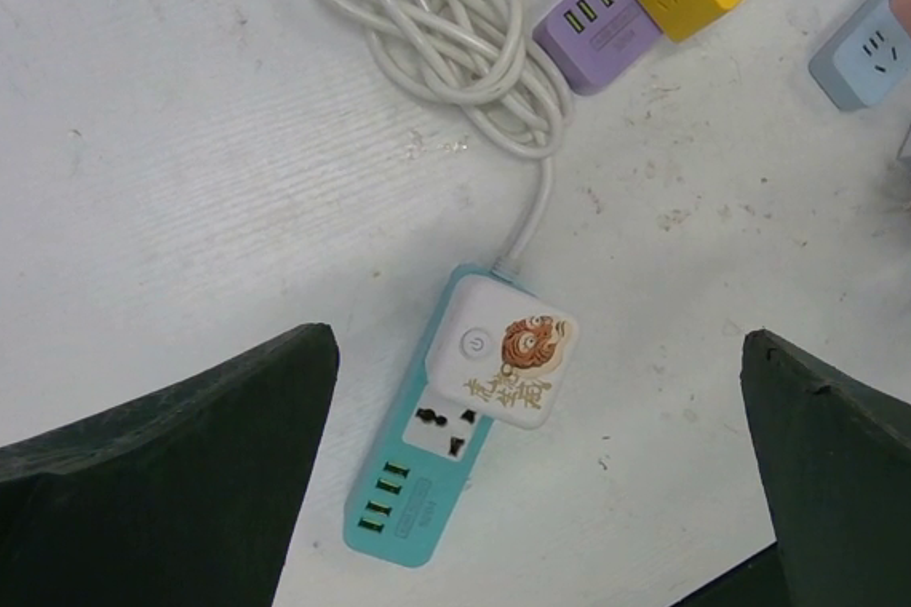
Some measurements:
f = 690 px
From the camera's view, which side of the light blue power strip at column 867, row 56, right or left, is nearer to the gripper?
Left.
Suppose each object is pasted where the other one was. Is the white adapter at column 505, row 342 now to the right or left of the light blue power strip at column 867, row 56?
Right.
